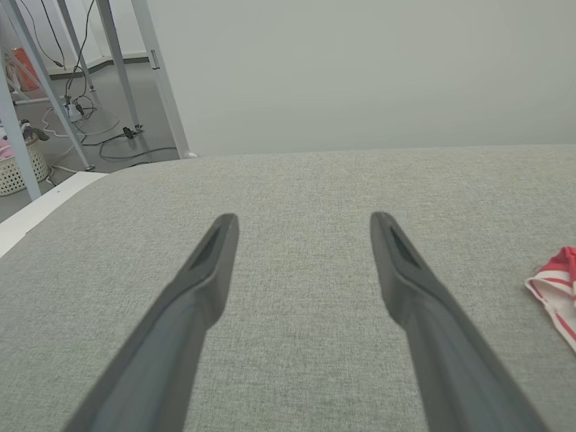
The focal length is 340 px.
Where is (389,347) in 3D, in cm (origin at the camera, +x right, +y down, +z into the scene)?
(6.0, 7.7, 19.9)

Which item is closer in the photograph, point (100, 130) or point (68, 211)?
point (68, 211)

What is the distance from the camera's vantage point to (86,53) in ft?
8.27

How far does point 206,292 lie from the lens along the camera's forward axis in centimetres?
7.7

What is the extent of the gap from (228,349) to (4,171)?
1.36m

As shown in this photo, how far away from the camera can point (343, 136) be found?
0.65 m

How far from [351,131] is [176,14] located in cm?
37.4

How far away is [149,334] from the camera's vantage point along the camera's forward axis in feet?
0.21

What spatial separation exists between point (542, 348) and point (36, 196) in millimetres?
1257

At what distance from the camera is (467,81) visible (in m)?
0.55

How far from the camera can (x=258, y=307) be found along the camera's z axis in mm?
233

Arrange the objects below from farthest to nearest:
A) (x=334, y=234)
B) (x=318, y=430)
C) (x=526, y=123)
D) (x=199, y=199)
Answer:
(x=526, y=123) > (x=199, y=199) > (x=334, y=234) > (x=318, y=430)

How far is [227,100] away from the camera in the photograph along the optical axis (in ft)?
2.10

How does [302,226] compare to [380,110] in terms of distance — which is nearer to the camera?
[302,226]

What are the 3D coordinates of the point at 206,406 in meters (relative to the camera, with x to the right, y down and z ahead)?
(-0.045, 0.105, 0.187)

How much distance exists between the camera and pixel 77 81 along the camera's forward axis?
7.498 feet

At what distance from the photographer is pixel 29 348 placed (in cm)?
23.1

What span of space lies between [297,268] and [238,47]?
475mm

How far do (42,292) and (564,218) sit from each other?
0.43 m

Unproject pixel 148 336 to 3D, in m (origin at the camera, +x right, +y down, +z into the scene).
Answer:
(-0.027, 0.023, 0.065)

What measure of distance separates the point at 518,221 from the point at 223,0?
0.53 meters

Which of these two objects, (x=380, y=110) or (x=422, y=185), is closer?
(x=422, y=185)

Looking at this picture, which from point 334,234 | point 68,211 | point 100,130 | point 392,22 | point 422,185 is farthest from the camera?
point 100,130
